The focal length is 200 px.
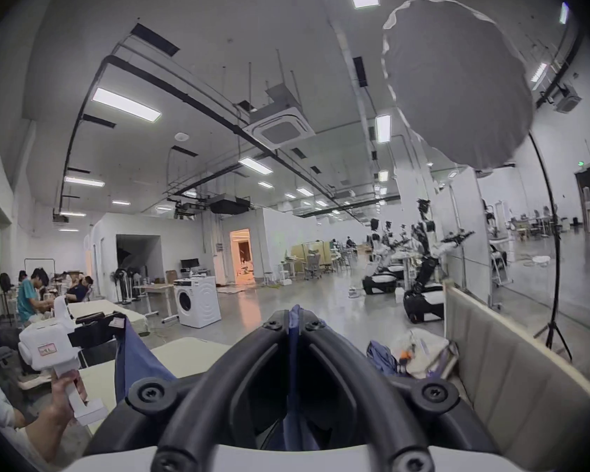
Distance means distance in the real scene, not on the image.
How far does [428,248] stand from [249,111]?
5.587 m

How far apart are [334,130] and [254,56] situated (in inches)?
155.43

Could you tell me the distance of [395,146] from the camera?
555.5 cm

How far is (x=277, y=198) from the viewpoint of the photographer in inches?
334.99

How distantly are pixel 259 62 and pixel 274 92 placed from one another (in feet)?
3.499

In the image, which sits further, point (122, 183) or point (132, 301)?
point (122, 183)

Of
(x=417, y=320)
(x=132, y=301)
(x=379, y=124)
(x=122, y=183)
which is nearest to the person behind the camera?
(x=417, y=320)

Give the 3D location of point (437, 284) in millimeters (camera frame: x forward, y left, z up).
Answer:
(2261, -1974, -684)

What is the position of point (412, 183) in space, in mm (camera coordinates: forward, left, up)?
(5290, -3583, 1593)

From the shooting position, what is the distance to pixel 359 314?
2973mm

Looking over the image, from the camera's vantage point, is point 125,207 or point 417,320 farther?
point 125,207

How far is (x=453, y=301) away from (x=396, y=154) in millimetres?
6220

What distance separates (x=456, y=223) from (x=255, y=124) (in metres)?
3.743

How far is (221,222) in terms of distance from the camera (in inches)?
324.04

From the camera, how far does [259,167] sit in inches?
200.23

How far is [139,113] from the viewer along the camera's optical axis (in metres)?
2.057

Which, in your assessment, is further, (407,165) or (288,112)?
(407,165)

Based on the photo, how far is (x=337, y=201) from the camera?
8.075m

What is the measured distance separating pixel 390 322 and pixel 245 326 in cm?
224.7

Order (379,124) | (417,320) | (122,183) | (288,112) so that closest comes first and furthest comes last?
(417,320)
(288,112)
(379,124)
(122,183)

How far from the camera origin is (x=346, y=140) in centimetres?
696.6

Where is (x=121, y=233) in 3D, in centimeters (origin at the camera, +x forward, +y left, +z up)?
(531.1, 612.3, 4.4)

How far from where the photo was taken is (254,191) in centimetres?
852.8
